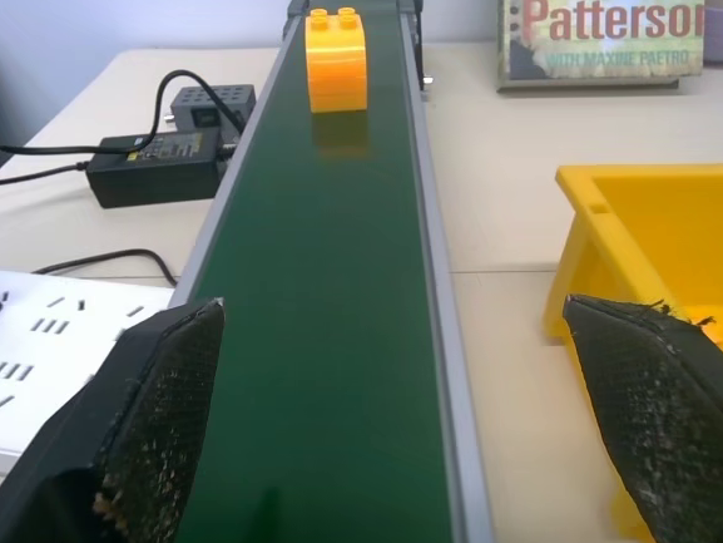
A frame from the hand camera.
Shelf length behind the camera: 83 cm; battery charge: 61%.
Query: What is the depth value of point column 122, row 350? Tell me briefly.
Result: It's roughly 0.072 m from the lens.
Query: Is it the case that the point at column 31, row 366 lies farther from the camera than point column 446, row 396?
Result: yes
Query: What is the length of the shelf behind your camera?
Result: 83 cm.
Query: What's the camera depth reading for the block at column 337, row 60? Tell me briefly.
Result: 0.262 m or so.
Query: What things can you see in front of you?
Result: I can see a green conveyor belt, a toy block, a yellow bin, a book, a black power adapter with cables, and a white panel with dark slots.
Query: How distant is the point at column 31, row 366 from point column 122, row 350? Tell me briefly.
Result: About 0.172 m apart.
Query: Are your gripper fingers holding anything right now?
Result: No, your gripper fingers are open with nothing between them.
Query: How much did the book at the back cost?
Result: I can't tell from a photo.
